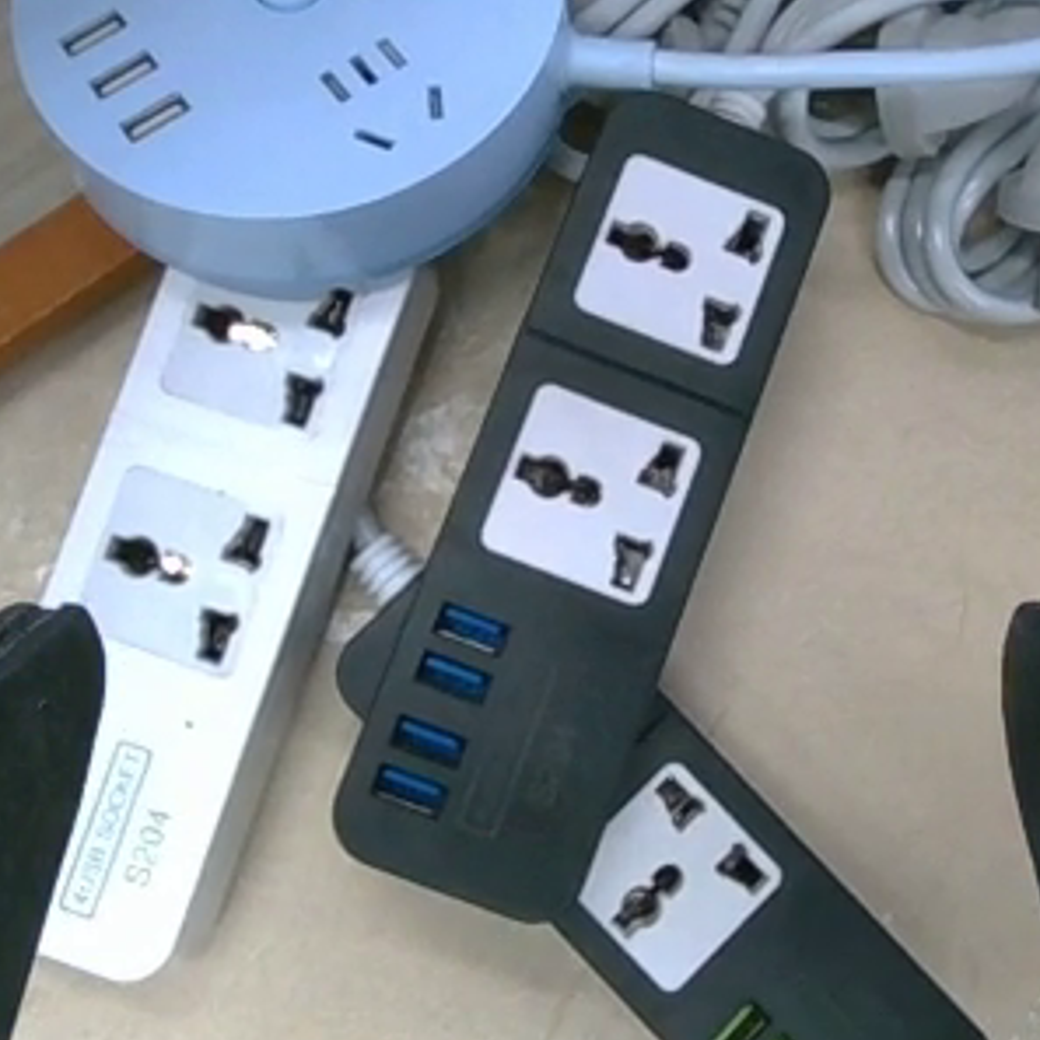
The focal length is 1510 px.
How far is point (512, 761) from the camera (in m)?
0.278
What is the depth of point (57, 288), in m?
0.318
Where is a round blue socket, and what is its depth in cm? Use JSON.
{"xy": [285, 1], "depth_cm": 29.0}
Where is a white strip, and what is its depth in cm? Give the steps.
Position in the image: (222, 579)
Edges: (55, 960), (300, 304)
Size in pixels = sqrt((300 - 55)^2 + (960 - 304)^2) = 700 px
Real size ≈ 13.6 cm
Depth = focal length * real size / size in pixels = 1510 * 13.6 / 700 = 29.3 cm
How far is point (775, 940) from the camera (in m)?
0.308
